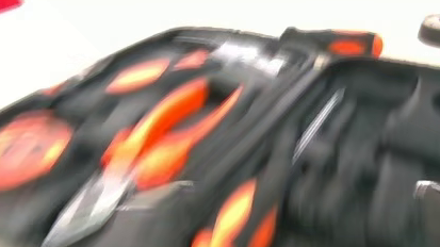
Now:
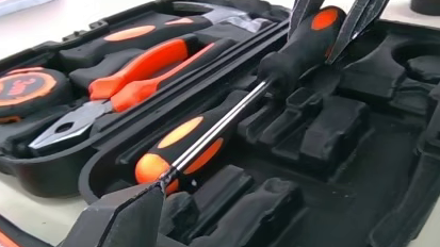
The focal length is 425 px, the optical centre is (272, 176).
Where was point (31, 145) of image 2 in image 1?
[50, 234]
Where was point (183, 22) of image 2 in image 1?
[193, 64]
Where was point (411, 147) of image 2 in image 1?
out of view
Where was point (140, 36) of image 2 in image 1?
[147, 84]
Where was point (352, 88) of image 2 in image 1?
[400, 146]
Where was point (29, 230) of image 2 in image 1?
out of view
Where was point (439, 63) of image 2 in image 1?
out of view
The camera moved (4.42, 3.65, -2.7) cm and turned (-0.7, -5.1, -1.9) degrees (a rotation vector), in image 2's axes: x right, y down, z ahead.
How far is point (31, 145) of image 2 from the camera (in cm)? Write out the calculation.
Same point in image 1: (50, 234)
Lens distortion: small
Corrected for the turn = (50, 234) rotated by (0.7, 5.1, 1.9) degrees = (95, 220)
Shift in y = 220 - 145 = 75 px
Pixels from centre = 220 - 176 = 44 px
Depth = (focal length * move down - pixels from centre * move ahead) / shift = (425 * 3.65 - 44 * (-2.7)) / 75 = (1551.25 - (-118.8)) / 75 = 1670.05 / 75 = 22.3 cm
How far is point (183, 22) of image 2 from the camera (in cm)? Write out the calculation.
Same point in image 1: (193, 64)
Lens distortion: small
Corrected for the turn = (193, 64) rotated by (0.7, 5.1, 1.9) degrees = (235, 58)
Shift in x = 235 - 183 = 52 px
Pixels from centre = 235 - 272 = -37 px
Depth = (focal length * move right - pixels from centre * move ahead) / shift = (425 * 4.42 - (-37) * (-2.7)) / 52 = (1878.5 - 99.9) / 52 = 1778.6 / 52 = 34.2 cm
